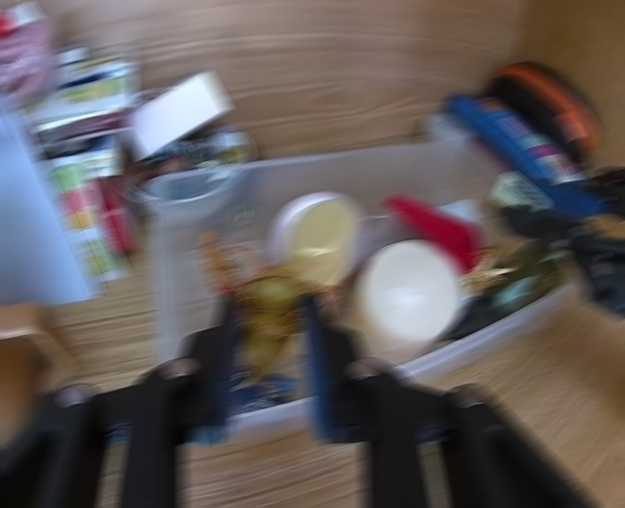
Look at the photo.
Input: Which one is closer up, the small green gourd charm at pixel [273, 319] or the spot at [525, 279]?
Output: the small green gourd charm at pixel [273, 319]
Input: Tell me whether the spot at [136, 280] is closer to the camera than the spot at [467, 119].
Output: yes
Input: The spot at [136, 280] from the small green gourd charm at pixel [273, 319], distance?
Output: approximately 170mm
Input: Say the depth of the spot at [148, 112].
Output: approximately 203mm
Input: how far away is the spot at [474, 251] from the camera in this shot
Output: approximately 183mm
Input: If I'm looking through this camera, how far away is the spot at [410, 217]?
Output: approximately 170mm
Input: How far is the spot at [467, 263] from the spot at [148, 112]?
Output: approximately 224mm
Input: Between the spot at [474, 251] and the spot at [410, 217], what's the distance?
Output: approximately 49mm
